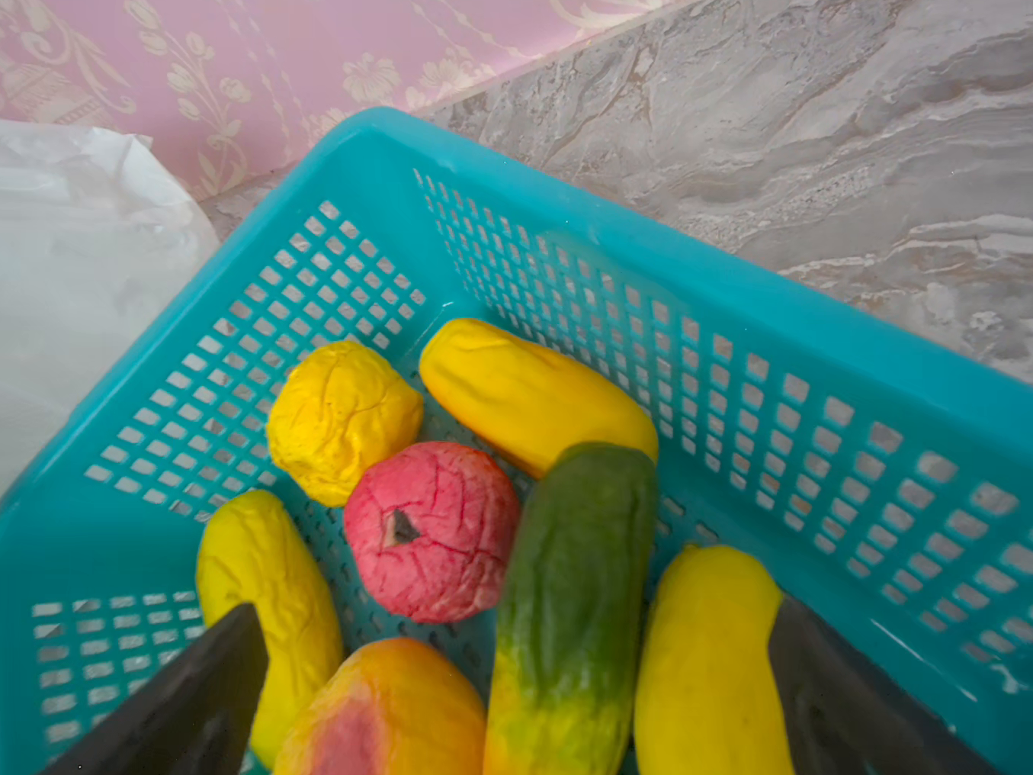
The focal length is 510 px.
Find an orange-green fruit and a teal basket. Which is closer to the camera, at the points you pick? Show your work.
Orange-green fruit: at (526, 397), depth ≈ 22.0 cm
Teal basket: at (1008, 547), depth ≈ 12.0 cm
Depths: 12.0 < 22.0
Closer to the camera: teal basket
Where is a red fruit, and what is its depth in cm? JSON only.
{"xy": [434, 506], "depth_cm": 20.2}
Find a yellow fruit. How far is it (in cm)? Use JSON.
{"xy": [348, 410], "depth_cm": 24.3}
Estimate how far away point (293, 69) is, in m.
0.449
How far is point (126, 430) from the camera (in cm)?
26.0
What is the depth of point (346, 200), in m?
0.279
